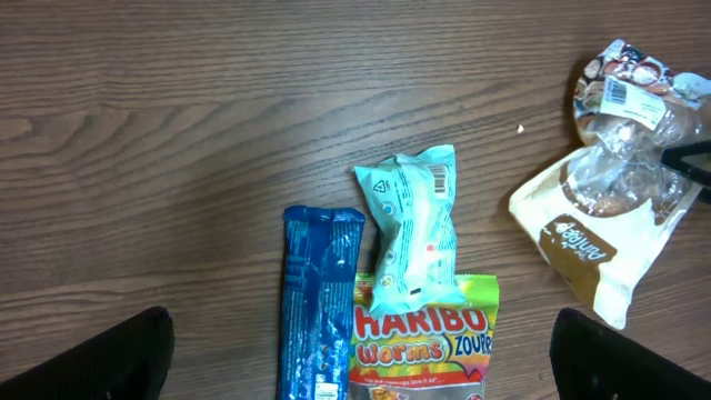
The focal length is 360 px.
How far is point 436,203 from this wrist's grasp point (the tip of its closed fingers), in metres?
0.187

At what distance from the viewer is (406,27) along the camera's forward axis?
29.4cm

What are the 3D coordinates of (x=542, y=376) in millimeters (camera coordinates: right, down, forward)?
(175, 165, 336)

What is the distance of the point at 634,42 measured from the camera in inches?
12.93

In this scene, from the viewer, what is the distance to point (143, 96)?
0.267m

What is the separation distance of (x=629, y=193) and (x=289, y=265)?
29.1 centimetres

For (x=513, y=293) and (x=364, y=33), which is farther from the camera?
(x=513, y=293)

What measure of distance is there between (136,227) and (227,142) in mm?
94

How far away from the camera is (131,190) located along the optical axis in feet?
0.884

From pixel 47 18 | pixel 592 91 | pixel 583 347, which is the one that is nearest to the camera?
pixel 583 347

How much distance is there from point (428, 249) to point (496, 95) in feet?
0.484

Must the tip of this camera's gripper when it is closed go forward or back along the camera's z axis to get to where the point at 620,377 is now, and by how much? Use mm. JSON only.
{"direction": "back", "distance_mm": 29}

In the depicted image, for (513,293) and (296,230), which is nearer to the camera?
(296,230)

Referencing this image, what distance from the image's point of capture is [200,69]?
0.892 feet

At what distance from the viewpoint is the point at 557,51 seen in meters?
0.317

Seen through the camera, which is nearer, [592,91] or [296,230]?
[296,230]

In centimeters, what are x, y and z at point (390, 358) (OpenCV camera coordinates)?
(2.5, 11.7, 26.8)

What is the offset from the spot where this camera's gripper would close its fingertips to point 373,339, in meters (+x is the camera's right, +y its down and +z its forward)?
(0.014, 0.071, 0.178)

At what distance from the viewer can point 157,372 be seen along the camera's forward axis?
0.089 m

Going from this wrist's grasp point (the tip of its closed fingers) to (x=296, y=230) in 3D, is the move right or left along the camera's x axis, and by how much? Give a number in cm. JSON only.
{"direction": "left", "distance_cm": 4.5}

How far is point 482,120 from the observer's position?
12.20 inches

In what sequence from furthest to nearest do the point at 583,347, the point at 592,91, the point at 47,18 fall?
1. the point at 592,91
2. the point at 47,18
3. the point at 583,347

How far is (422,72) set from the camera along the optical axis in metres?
0.299

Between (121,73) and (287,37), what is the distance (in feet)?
0.410

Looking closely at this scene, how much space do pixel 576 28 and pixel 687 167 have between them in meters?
0.148

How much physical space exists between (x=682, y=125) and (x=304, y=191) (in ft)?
1.071

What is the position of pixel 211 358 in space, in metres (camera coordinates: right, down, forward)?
(-0.116, 0.126, 0.287)
